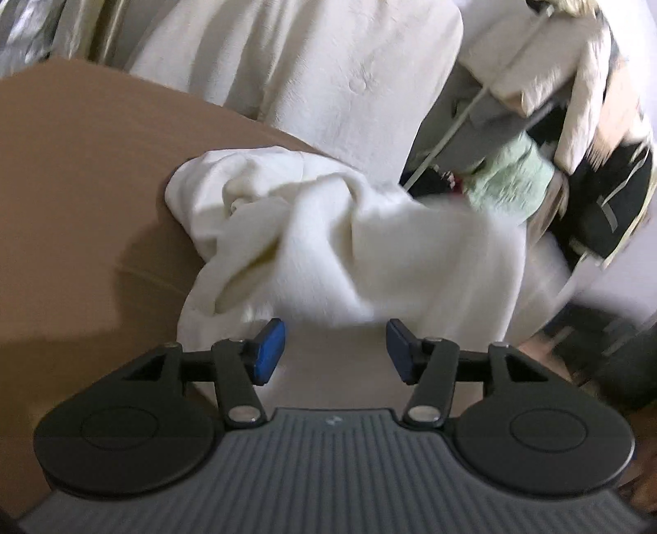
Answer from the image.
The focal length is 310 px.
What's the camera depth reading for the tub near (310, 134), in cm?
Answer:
not in the image
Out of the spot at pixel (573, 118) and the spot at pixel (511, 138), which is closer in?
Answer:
the spot at pixel (573, 118)
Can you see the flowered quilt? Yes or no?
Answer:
no
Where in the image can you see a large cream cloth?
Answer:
(329, 74)
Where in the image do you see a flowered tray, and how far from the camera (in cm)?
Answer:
no flowered tray in view
